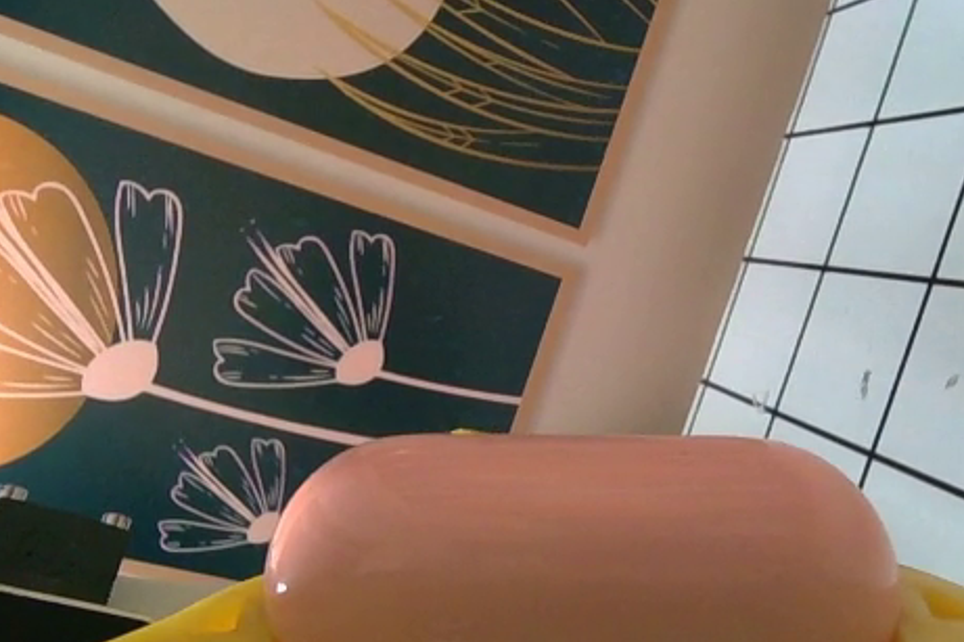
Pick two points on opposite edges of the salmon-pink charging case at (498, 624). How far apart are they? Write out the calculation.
Real span ≈ 5.5 cm
Edge pixels: (270, 622), (893, 628)
Apparent span = √((893 − 270)² + (628 − 622)²) = 623 px
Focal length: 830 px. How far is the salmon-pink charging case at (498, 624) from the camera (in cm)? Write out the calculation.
Depth = focal length × real span ÷ apparent span = 830 × 5.5 ÷ 623 = 7.3 cm
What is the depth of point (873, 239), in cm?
50.4
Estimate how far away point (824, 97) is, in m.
0.603
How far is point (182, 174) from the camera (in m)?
0.596
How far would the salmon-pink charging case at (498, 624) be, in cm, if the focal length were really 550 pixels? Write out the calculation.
Depth = focal length × real span ÷ apparent span = 550 × 5.5 ÷ 623 = 4.9 cm
